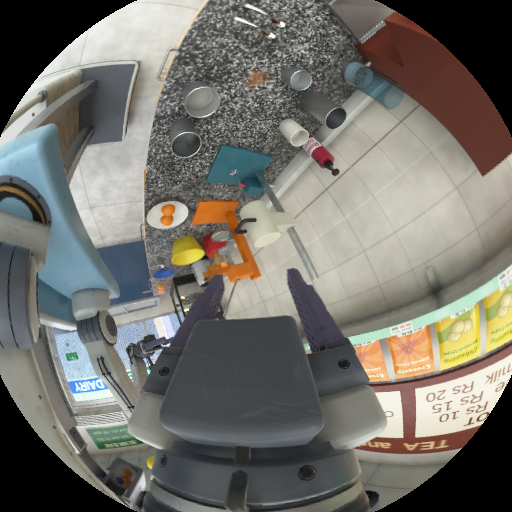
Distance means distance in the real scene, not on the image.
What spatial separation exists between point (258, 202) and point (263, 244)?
0.429ft

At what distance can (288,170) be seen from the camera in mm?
730

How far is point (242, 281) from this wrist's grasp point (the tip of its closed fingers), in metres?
1.15

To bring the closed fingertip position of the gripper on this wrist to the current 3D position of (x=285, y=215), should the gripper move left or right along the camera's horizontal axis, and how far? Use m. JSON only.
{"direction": "right", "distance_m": 0.104}

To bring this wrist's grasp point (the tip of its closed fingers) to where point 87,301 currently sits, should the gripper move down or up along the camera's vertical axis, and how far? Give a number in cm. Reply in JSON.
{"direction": "down", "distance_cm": 9.1}

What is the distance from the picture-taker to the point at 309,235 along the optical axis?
762 millimetres

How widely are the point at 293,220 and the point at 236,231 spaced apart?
8.89 inches

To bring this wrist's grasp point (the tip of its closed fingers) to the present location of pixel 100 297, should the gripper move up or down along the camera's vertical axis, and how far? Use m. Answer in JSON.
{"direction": "down", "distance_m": 0.085}

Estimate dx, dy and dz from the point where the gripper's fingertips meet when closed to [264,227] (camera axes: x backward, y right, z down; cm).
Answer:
(-30.4, 2.4, -10.3)

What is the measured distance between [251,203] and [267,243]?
0.13m

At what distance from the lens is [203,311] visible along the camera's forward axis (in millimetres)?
106

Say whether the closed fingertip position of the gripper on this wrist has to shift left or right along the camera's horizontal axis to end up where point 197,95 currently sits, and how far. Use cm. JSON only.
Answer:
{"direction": "left", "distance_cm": 13.8}

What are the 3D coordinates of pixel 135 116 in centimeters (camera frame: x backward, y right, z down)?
(-68.7, -84.8, -98.2)

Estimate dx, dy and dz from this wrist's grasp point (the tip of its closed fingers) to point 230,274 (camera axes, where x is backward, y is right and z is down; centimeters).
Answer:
(-57.3, -11.2, 5.8)

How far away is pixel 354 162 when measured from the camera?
1.695 feet

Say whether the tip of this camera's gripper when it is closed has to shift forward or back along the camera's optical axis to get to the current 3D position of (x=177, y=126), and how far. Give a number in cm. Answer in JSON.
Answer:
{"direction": "forward", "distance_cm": 14.9}

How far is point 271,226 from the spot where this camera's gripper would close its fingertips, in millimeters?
331

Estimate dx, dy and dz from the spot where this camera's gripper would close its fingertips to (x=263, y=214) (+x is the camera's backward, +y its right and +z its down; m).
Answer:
(-0.318, 0.023, -0.144)

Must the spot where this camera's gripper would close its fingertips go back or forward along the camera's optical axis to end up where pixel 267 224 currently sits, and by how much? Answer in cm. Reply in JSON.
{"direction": "forward", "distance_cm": 30.8}

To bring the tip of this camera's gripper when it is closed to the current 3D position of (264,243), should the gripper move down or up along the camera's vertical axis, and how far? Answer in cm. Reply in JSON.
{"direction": "up", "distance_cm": 6.2}
